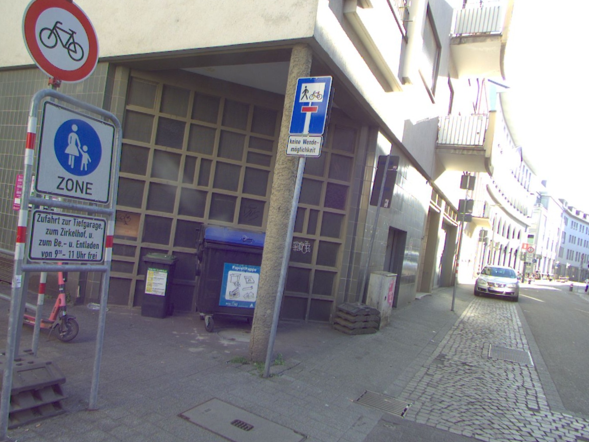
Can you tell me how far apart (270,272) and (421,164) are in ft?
24.4

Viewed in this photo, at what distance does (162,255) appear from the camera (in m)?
6.45

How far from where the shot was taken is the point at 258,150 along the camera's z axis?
24.0ft

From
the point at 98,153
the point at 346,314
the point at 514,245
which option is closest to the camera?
the point at 98,153

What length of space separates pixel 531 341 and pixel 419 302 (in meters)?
3.96

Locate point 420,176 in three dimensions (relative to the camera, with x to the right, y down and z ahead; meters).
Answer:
(3.40, -1.15, 11.89)

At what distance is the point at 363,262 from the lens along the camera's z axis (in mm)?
8001

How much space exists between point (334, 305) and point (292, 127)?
3.95 metres

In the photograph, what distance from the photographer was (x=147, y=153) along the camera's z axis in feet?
22.1

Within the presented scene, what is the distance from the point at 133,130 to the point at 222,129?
142 cm

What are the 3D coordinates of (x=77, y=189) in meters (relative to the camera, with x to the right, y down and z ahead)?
(-1.50, -0.21, 2.91)

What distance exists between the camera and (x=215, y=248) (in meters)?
5.91

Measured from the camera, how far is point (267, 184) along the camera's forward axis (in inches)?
287

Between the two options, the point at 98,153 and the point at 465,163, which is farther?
the point at 465,163

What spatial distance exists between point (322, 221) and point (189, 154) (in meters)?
2.55

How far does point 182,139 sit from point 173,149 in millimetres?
217

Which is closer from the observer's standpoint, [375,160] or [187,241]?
[187,241]

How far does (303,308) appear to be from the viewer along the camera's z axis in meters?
7.62

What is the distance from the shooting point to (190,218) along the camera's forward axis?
273 inches

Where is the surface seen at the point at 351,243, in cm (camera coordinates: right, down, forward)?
(101, 40, 785)

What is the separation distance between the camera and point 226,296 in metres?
6.02

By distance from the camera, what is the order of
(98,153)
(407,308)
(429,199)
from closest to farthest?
(98,153) → (407,308) → (429,199)

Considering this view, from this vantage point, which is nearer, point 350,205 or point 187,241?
point 187,241
